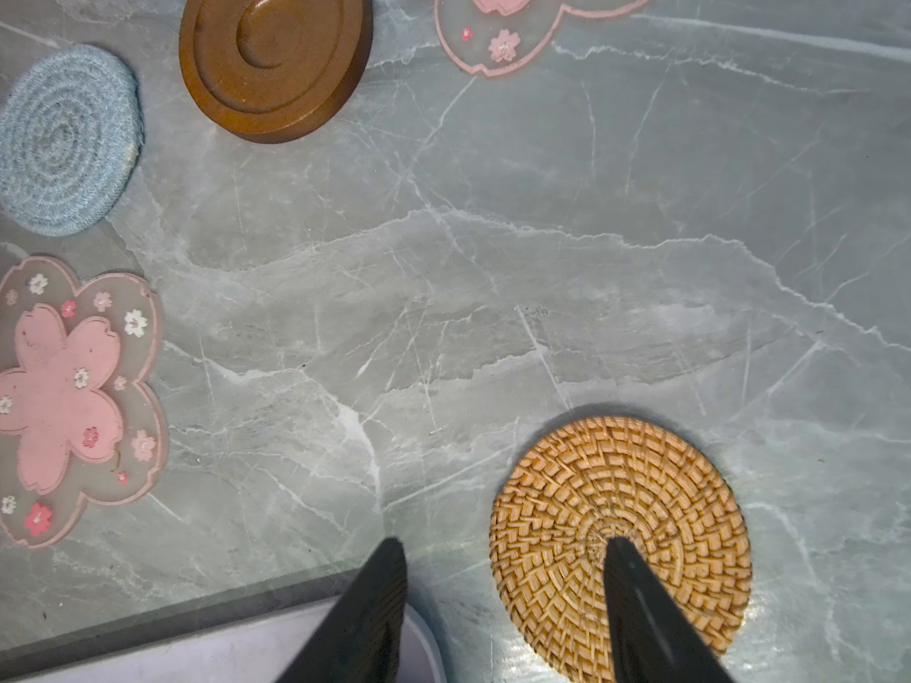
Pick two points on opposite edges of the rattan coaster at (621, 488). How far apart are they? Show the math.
Physical size ≈ 10.9 cm
Opposite edges: (499, 592), (738, 505)
Size in pixels = √((738 − 499)² + (592 − 505)²) = 254 px
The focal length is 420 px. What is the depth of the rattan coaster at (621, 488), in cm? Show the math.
Depth = focal length × physical size ÷ size in pixels = 420 × 10.9 ÷ 254 = 18.0 cm
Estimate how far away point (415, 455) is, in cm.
20.6
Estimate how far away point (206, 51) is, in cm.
23.2
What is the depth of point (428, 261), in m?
0.211
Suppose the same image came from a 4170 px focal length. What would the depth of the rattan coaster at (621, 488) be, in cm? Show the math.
Depth = focal length × physical size ÷ size in pixels = 4170 × 10.9 ÷ 254 = 178.9 cm
